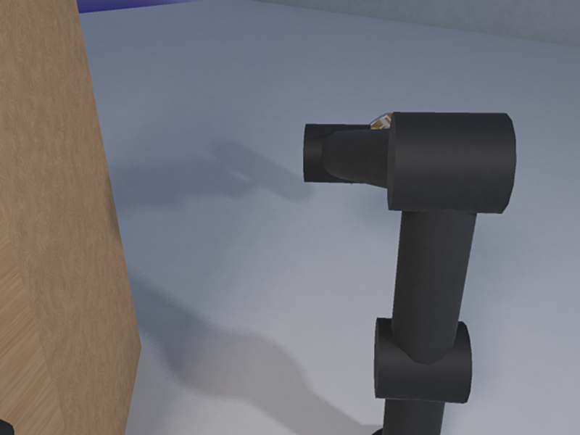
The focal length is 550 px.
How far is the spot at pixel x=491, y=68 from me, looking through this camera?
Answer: 91.6 inches.
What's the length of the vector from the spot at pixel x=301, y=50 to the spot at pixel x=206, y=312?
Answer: 83.2 inches.
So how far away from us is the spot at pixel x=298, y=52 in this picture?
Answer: 106.5 inches.
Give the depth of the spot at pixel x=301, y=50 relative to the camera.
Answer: 108.3 inches.
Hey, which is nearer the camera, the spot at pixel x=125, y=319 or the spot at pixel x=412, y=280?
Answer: The spot at pixel x=412, y=280.
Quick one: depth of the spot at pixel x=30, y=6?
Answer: 17.9 inches.
